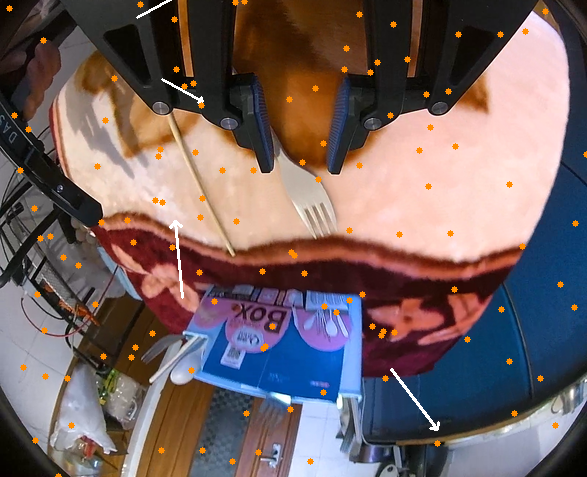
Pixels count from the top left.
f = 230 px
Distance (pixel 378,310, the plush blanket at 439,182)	0.177 meters.
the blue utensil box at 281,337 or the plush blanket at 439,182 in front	The plush blanket.
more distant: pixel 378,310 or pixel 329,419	Pixel 329,419.
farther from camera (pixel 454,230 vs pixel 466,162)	Pixel 454,230.
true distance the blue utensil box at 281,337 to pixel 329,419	1.446 meters.
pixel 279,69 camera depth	0.109 meters.
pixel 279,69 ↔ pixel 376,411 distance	1.273 meters.
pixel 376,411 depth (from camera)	0.786 meters.
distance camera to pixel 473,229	0.149 meters.
